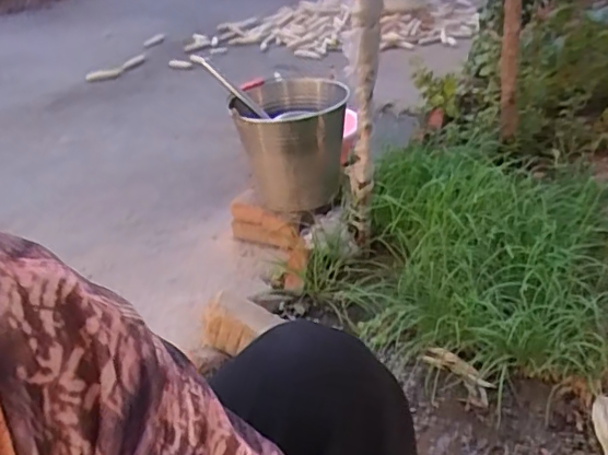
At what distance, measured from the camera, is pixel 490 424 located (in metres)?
1.128

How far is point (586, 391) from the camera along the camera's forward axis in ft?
3.703

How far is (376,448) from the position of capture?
1.450ft

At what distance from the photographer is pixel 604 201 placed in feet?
5.085

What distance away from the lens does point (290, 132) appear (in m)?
1.530

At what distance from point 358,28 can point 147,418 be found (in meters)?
1.250

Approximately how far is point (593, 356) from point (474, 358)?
21.3 centimetres

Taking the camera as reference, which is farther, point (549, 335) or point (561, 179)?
point (561, 179)

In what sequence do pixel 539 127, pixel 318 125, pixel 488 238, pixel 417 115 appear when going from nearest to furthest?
pixel 488 238, pixel 318 125, pixel 539 127, pixel 417 115

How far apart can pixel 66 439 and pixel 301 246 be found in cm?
136.0

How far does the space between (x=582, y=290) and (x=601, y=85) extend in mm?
1258

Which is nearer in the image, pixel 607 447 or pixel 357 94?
pixel 607 447

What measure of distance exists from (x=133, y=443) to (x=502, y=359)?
1.043 meters

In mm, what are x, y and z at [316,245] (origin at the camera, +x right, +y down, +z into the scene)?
(31, 45, 1529)

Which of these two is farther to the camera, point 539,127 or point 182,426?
point 539,127

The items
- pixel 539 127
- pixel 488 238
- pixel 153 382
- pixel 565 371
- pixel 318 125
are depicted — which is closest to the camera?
pixel 153 382

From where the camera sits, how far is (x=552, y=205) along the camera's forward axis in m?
1.513

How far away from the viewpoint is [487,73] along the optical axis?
7.430ft

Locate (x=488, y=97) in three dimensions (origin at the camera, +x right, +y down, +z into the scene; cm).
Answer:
(64.7, -45.5, 216.7)

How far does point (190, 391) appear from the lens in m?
0.259

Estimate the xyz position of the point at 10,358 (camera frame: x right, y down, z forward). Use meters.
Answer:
(-0.095, 0.042, 0.199)

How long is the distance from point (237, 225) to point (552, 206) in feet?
2.700

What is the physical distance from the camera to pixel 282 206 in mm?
1612
